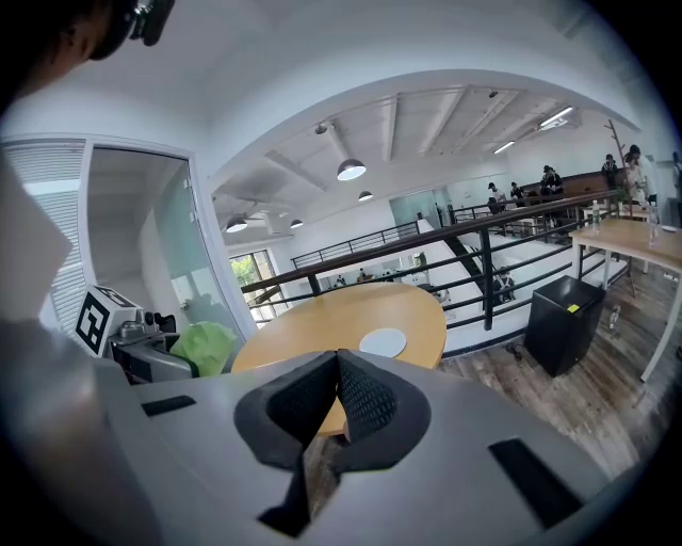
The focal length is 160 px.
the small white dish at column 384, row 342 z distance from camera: 0.49 metres
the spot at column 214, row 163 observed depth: 1.15 metres
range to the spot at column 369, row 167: 5.46 metres
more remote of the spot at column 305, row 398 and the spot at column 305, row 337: the spot at column 305, row 337
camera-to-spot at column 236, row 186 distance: 3.54 metres
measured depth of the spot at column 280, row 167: 3.63 metres
